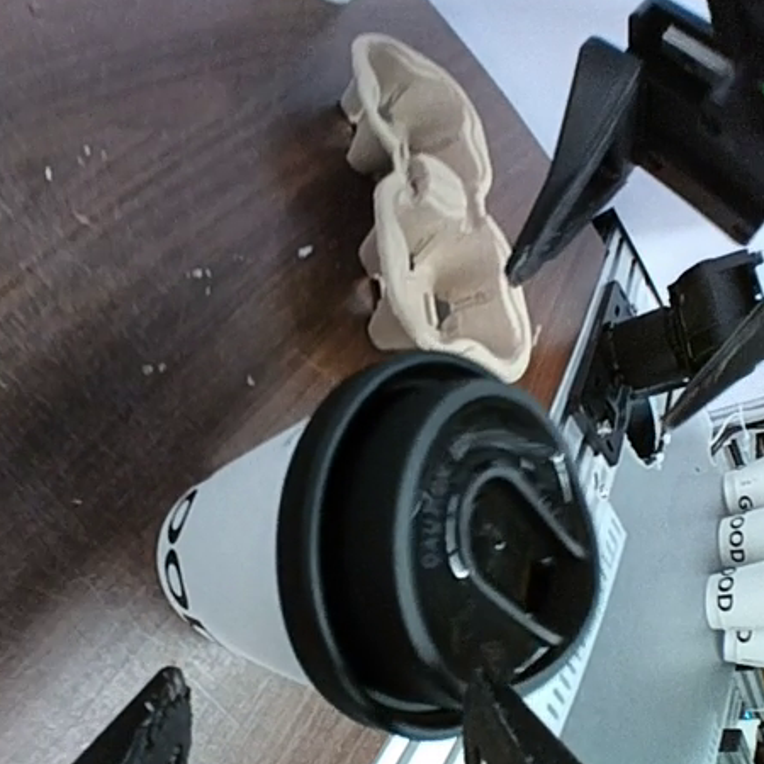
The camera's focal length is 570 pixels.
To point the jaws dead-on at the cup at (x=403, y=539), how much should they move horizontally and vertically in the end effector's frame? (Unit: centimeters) right: 1.2 cm; up: 2.6 cm
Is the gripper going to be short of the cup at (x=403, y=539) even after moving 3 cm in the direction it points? no
